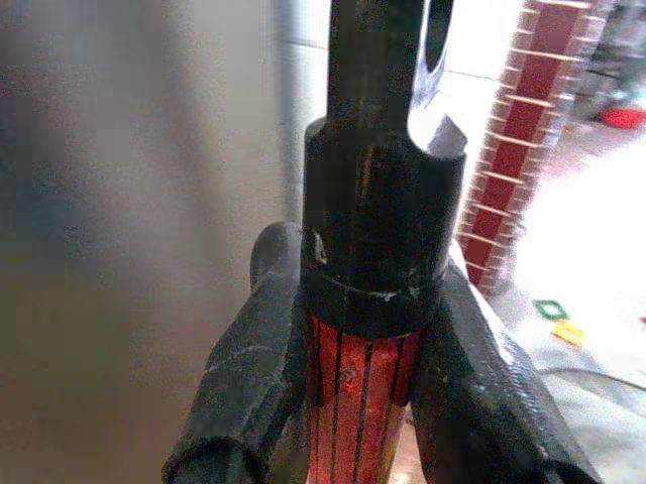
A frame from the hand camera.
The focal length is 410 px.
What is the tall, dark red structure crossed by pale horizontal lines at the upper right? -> A tiled column or wall edge
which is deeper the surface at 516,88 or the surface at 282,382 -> surface at 516,88
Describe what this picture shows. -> A close-up shows a glossy black object with a red, dark-striped lower part between two dark gripper fingers, with a blurry grey surface on the left and a bright floor with small colourful items on the right.
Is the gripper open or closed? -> It looks closed around the object between its fingers.
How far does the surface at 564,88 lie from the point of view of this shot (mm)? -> 422
